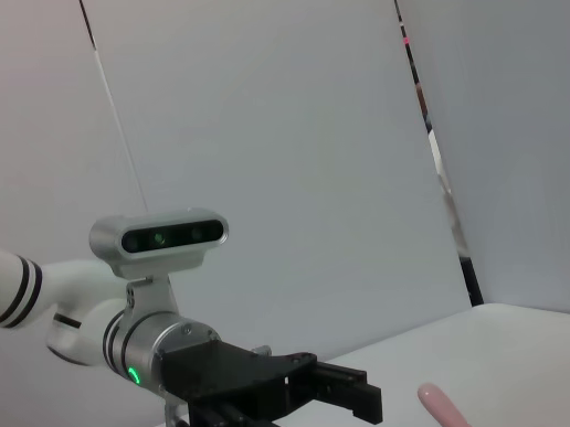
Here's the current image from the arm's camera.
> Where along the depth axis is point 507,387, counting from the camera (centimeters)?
62.5cm.
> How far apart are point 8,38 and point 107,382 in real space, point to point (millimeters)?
418mm.
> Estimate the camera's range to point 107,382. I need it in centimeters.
81.3cm.
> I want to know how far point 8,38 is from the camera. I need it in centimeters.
78.0cm.
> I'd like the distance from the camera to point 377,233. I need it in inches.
35.7in.
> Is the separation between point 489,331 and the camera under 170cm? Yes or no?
Yes.
